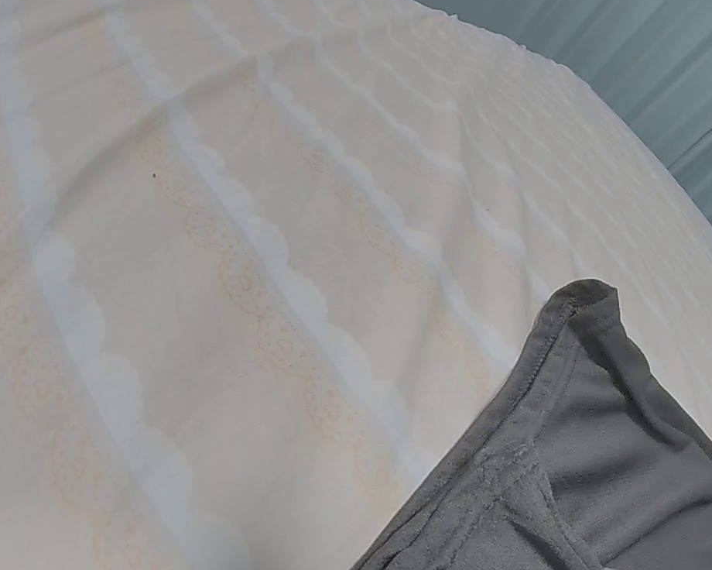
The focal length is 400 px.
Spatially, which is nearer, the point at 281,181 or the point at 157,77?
the point at 281,181

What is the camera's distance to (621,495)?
150 mm

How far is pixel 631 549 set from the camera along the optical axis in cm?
13.5

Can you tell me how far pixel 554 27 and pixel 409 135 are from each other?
5.348 ft

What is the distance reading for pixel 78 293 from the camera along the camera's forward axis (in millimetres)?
126

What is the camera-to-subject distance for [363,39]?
0.394 m

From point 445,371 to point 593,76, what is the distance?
1678 mm

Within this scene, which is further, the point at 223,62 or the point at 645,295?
the point at 645,295

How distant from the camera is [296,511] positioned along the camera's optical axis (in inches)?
4.28

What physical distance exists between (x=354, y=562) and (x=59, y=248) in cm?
14.9

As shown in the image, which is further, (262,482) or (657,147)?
(657,147)

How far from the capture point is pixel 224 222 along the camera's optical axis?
0.169 metres

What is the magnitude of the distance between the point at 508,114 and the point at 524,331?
1.110 ft

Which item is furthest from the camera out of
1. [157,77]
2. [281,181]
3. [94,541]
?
[157,77]

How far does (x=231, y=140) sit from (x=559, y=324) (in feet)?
0.662

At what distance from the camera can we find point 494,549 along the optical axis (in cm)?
11.3

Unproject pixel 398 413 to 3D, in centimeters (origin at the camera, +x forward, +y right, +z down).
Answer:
(14.4, 1.6, 4.7)

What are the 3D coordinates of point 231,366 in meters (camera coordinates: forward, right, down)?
(0.131, -0.042, 0.026)

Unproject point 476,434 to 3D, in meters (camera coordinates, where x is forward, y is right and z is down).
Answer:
(0.147, 0.048, 0.059)

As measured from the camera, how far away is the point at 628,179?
0.572 meters

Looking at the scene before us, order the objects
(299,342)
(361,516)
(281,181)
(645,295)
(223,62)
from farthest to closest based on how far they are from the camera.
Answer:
1. (645,295)
2. (223,62)
3. (281,181)
4. (299,342)
5. (361,516)

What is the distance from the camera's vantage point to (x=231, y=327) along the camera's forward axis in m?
0.141

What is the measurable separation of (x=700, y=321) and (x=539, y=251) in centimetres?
29.8
